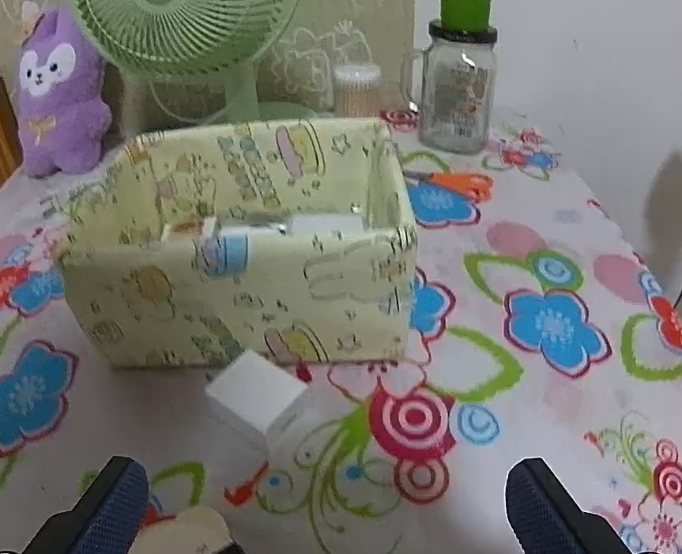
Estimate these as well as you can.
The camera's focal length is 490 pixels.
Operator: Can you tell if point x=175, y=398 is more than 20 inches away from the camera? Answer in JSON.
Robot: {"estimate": false}
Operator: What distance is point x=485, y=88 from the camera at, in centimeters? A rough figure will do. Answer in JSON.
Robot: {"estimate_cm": 47}
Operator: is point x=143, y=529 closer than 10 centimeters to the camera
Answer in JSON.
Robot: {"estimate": false}
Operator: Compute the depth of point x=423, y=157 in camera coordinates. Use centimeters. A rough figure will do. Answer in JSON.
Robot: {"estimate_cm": 51}
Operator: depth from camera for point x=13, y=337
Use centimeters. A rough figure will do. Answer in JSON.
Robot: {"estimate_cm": 32}
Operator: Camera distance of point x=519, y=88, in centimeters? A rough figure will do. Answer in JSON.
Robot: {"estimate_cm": 62}
